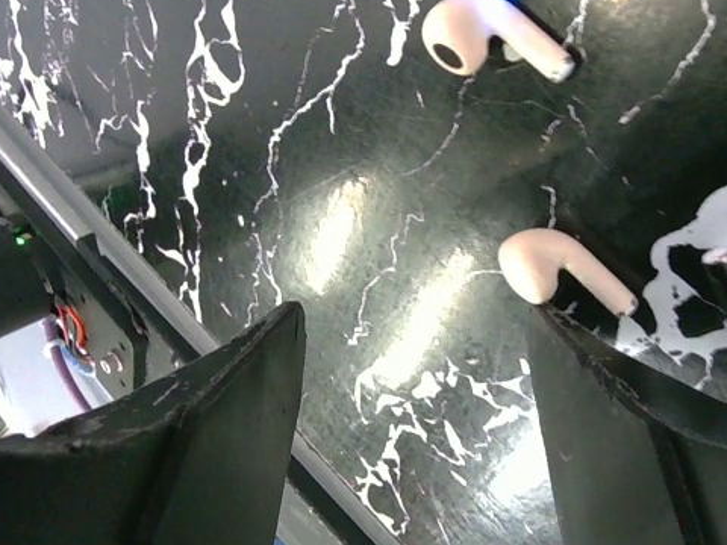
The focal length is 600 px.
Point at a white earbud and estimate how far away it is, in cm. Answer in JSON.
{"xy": [535, 255], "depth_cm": 13.5}
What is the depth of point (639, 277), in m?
0.130
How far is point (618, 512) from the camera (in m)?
0.080
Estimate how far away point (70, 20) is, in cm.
24.6
